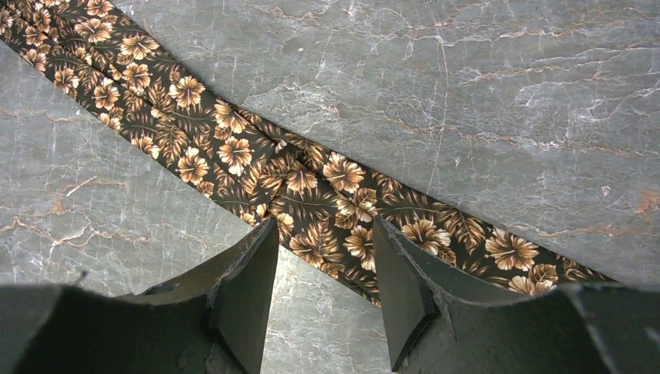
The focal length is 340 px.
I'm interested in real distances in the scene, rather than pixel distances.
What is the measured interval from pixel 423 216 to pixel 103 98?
244 mm

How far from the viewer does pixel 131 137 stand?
24.1 centimetres

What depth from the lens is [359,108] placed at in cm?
20.5

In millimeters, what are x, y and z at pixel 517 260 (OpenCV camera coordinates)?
(98, 38, 174)

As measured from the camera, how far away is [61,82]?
26.3cm

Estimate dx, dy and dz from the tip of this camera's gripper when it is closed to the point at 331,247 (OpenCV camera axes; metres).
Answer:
(0.004, 0.017, 0.045)

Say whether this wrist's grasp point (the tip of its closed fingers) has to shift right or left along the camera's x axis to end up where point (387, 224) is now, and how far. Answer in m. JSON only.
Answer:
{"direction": "right", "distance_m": 0.025}

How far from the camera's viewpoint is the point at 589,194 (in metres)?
0.170

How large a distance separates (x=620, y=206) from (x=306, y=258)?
0.166m

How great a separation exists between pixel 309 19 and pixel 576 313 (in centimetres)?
22.5

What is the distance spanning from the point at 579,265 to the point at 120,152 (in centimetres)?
30.2

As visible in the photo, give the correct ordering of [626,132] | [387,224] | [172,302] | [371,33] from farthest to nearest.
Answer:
[371,33], [626,132], [387,224], [172,302]

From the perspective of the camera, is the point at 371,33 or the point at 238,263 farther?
the point at 371,33

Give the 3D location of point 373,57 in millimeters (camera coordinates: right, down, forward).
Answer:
(27, -80, 205)

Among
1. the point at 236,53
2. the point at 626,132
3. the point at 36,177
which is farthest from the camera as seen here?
the point at 36,177

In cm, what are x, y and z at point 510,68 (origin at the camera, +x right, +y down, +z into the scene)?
(10.0, -6.6, 18.4)

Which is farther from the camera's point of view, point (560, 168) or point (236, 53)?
point (236, 53)

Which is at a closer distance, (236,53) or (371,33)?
(371,33)

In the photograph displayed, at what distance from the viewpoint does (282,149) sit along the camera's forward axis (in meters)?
0.205

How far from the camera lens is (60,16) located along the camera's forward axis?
0.264 m

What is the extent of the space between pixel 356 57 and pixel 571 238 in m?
0.155

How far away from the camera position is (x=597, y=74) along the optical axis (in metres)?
0.173

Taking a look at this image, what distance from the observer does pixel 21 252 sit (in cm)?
27.1

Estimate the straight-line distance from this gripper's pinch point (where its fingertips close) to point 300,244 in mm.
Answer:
56

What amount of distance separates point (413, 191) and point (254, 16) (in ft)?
0.524

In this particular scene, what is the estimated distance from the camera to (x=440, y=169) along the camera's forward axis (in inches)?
7.48

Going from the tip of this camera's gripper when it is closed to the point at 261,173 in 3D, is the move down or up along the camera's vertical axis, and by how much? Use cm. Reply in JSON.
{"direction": "up", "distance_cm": 2.6}
